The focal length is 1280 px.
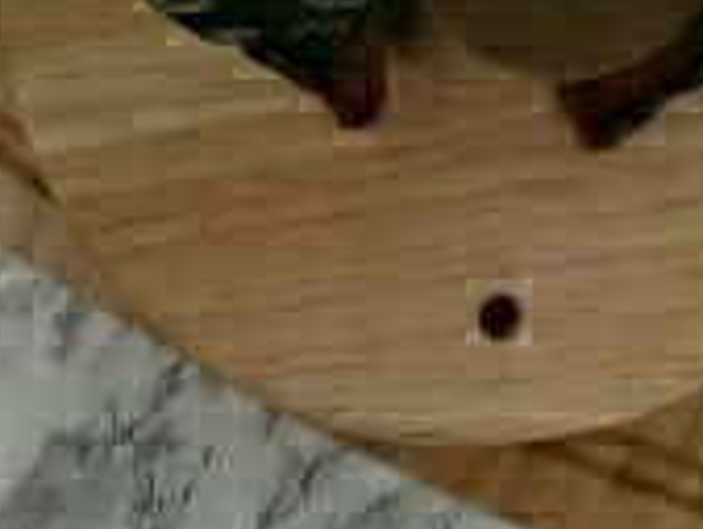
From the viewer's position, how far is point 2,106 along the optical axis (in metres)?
0.284

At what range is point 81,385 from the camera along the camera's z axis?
0.293m

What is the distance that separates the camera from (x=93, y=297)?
0.904ft

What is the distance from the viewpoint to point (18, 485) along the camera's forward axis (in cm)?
29.3

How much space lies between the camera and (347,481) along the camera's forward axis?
0.920 ft

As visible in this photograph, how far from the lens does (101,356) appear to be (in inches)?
11.51

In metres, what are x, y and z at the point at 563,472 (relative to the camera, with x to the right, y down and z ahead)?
(0.042, 0.041, 0.258)

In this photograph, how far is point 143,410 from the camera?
0.950 ft

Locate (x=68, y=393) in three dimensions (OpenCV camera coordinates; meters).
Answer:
(-0.066, 0.030, 0.293)

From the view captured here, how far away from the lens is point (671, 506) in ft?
0.834

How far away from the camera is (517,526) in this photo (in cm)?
25.8

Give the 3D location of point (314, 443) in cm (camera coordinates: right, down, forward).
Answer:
(-0.8, 4.0, 28.2)
